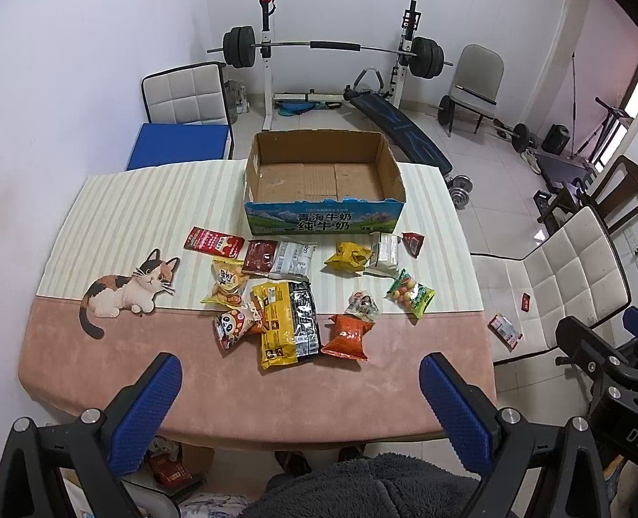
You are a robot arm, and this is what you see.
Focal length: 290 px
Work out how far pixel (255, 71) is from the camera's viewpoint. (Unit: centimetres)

193.8cm from the camera.

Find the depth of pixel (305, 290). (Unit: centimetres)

Pixel (305, 290) sits about 57.5cm away.

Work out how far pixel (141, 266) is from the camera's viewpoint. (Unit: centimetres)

Close to 58.6cm.

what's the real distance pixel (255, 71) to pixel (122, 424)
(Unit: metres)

Around 2.479m, point to point.

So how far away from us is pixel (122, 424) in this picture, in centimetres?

Somewhere near 6.5cm.

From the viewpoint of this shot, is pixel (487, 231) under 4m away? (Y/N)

Y

